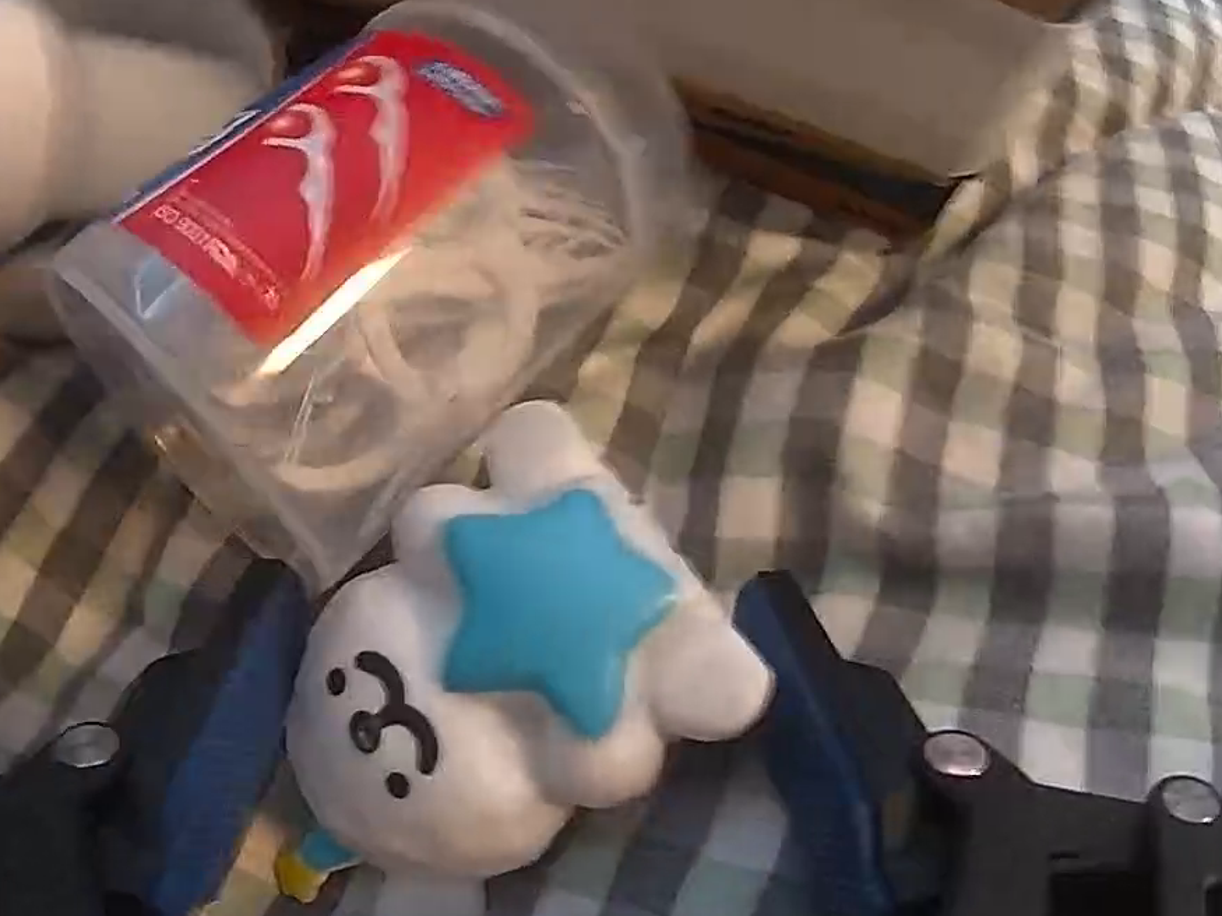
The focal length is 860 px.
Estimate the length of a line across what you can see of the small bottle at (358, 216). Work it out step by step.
Real span ≈ 5.2 cm
Opposite edges: (250, 108), (527, 385)
Apparent span = √((527 - 250)² + (385 - 108)²) = 392 px
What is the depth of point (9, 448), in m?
0.126
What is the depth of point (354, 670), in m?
0.098
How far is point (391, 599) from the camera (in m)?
0.102
